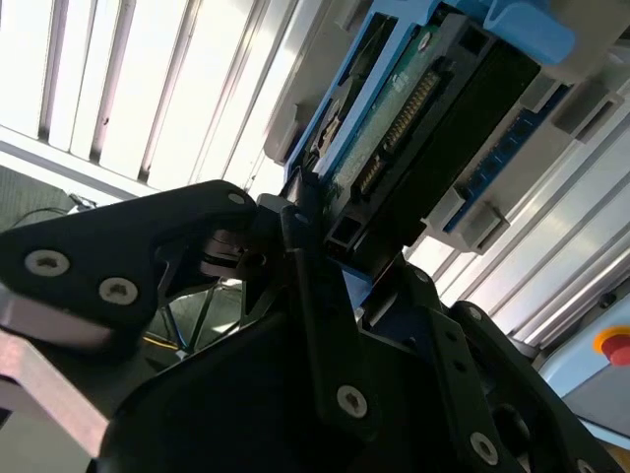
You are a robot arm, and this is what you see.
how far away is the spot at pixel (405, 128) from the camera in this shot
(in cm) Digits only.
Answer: 10.2
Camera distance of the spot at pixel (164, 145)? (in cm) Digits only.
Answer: 31.2
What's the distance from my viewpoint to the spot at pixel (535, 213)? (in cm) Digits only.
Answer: 34.0
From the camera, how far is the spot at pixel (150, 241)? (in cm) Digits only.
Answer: 8.2
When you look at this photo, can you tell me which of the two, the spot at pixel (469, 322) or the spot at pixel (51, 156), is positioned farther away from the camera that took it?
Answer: spot at pixel (51, 156)
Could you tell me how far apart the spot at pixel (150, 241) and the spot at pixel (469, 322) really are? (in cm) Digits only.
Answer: 8.9
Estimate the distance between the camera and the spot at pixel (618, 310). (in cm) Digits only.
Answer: 35.8
